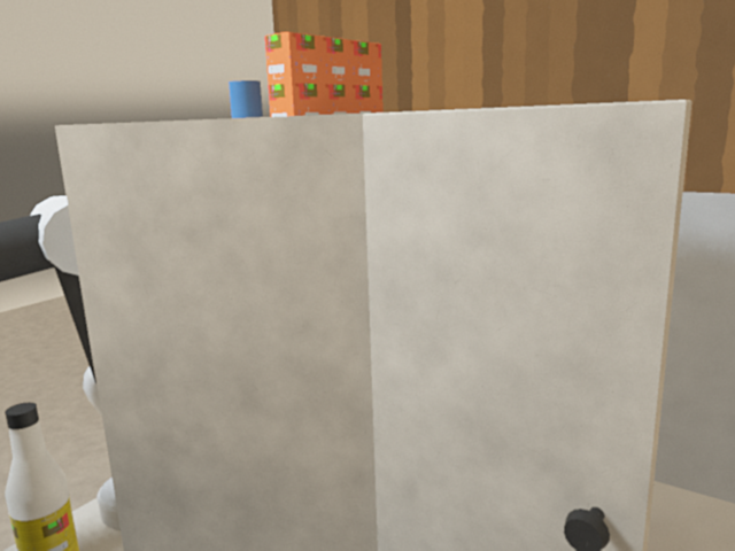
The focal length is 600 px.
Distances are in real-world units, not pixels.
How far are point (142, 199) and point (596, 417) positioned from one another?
0.393m

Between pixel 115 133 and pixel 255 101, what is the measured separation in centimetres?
23.8

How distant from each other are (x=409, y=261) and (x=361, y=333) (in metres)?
0.084

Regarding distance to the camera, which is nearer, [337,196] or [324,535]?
[337,196]

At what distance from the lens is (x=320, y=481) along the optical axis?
0.539 meters

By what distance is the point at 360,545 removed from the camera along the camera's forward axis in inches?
21.50

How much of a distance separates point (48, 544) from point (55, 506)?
4.2 centimetres

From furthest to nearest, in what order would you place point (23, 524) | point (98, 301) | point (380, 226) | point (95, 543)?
point (95, 543) → point (23, 524) → point (98, 301) → point (380, 226)

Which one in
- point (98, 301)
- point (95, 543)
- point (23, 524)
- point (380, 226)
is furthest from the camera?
point (95, 543)

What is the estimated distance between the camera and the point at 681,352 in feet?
3.429

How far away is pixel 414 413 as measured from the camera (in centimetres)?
47.4

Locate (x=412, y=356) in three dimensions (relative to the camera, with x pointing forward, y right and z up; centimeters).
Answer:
(46.2, 3.5, -6.2)

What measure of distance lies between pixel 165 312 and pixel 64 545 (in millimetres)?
337

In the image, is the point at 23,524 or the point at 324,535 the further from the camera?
the point at 23,524

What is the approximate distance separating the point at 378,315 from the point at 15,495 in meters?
0.459

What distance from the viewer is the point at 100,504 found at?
79.5 centimetres

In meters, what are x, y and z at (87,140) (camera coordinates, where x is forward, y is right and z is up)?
(0.508, -0.238, 0.115)

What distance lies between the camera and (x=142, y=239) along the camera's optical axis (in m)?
0.519

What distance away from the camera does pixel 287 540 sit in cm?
56.5

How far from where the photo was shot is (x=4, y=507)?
7.485ft

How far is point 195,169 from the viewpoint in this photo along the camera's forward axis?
1.608ft

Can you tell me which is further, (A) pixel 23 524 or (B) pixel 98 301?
(A) pixel 23 524

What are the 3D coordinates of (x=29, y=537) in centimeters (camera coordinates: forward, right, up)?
(64.1, -36.4, -28.3)
